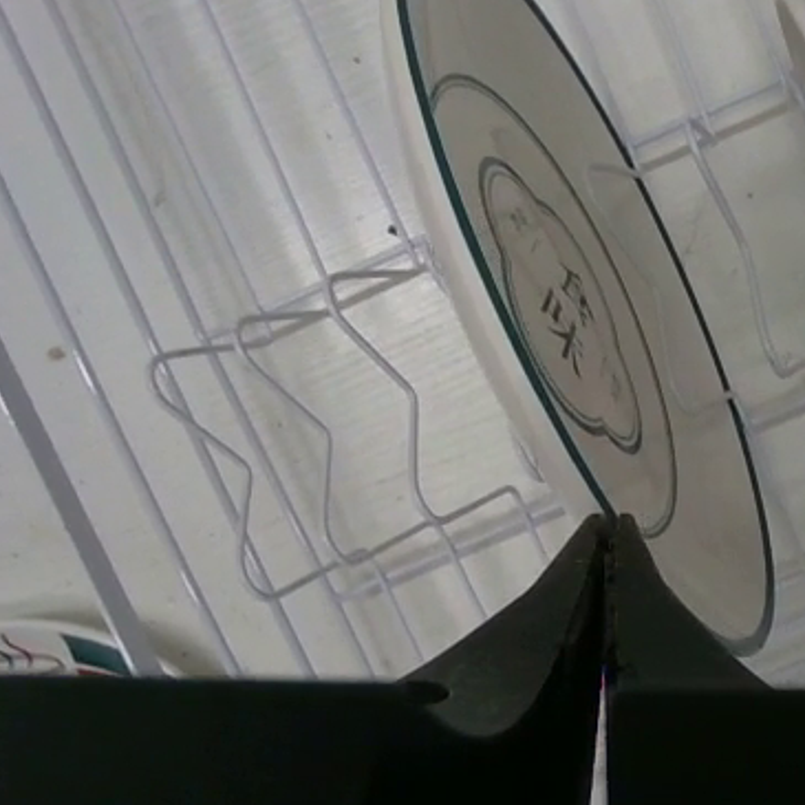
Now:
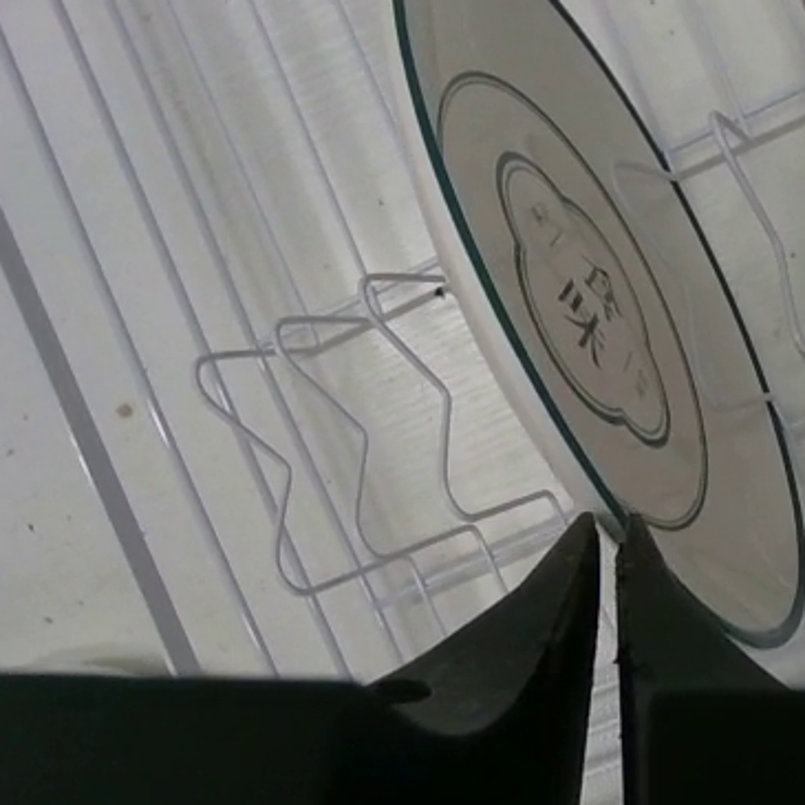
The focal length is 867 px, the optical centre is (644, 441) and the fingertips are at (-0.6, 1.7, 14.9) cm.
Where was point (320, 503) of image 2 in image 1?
[279, 500]
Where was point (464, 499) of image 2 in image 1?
[433, 501]
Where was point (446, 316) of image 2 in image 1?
[405, 310]
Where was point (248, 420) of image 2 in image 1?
[205, 421]
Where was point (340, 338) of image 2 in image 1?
[297, 332]
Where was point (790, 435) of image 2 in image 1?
[750, 432]
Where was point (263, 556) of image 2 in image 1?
[226, 561]
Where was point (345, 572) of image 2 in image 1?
[307, 573]
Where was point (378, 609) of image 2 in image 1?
[338, 604]
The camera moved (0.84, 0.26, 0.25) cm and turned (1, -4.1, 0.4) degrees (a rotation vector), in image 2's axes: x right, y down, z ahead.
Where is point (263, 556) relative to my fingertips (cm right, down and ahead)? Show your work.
Same point in image 1: (226, 561)
Lens distortion: too large to triangulate
Estimated depth ≈ 35.6 cm
Right of the camera ≈ -15.8 cm
Down from the camera ≈ 4.8 cm
Offset = (right, down, depth) - fingertips = (-15.8, 4.8, 35.6) - (-0.6, 1.7, 14.9) = (-15.2, 3.1, 20.7) cm
Between the fingers? no
